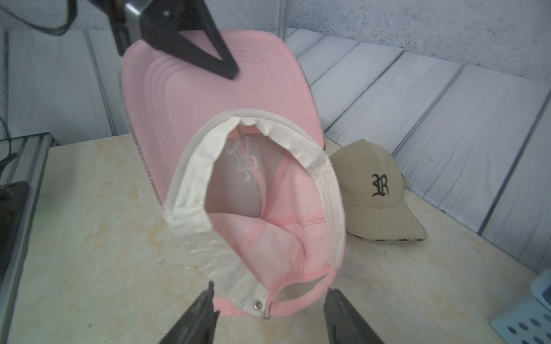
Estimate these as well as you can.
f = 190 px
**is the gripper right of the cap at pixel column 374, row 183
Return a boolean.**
false

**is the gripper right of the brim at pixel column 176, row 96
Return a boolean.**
true

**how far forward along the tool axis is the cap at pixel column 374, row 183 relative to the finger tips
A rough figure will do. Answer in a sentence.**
The approach-axis offset between the TCP and the cap at pixel column 374, row 183 is 26 cm.

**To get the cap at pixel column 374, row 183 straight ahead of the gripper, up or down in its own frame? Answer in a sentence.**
To aim directly at the cap at pixel column 374, row 183, the end effector must shift, in its own frame, down.

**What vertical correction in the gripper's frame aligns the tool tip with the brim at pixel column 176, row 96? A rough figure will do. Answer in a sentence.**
The up/down move of the end effector in its own frame that lines it up with the brim at pixel column 176, row 96 is 8 cm up.

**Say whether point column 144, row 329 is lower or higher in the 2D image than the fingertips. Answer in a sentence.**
In the 2D image, point column 144, row 329 appears lower than the fingertips.

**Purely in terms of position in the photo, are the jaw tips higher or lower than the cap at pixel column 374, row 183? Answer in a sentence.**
In the photo, the jaw tips appear lower than the cap at pixel column 374, row 183.

